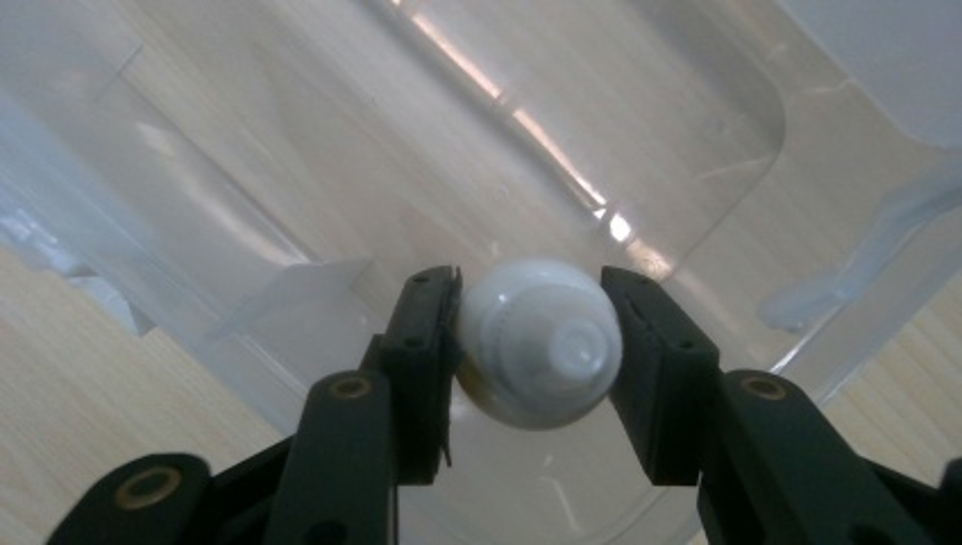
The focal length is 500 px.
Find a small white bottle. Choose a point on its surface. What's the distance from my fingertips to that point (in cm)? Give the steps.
Where the fingertips would meet: pixel (519, 301), depth ~ 11.2 cm
Small white bottle: pixel (543, 346), depth ~ 7.9 cm
Ahead = object depth - fingertip depth = 7.9 - 11.2 = -3.3 cm
Right of the fingertips ~ 0.1 cm
Down from the fingertips ~ 0.5 cm
Straight-line distance = sqrt(ahead**2 + right**2 + down**2) = sqrt((-3.3)**2 + 0.1**2 + 0.5**2) = 3.3 cm
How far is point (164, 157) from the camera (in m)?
0.195
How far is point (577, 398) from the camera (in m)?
0.081
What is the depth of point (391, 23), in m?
0.193
